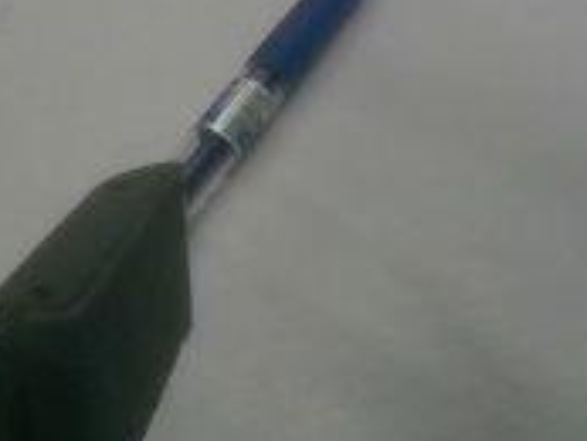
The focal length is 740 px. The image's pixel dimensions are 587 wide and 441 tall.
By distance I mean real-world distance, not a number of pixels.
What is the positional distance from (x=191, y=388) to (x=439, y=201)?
0.200 ft

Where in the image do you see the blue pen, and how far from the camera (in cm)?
(290, 66), 16.4 cm

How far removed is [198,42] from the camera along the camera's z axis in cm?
18.3

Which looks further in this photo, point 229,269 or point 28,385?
point 229,269

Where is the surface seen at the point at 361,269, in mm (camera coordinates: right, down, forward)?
(14, 10, 146)

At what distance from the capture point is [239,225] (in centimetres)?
15.4

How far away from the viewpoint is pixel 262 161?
6.36 inches

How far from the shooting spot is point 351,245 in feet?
0.488

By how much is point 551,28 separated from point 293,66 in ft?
0.214

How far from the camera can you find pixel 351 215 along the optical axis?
15.2 centimetres

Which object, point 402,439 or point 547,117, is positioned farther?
point 547,117

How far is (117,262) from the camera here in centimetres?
7.4

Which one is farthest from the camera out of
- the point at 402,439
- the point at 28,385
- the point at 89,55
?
the point at 89,55

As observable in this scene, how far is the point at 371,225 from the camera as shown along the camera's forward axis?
0.495 feet

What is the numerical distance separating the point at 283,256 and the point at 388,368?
31mm

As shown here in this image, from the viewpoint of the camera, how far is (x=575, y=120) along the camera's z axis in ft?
0.523

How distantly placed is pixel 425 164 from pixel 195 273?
5.3cm

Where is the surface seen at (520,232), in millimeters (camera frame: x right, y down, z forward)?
(46, 2, 146)
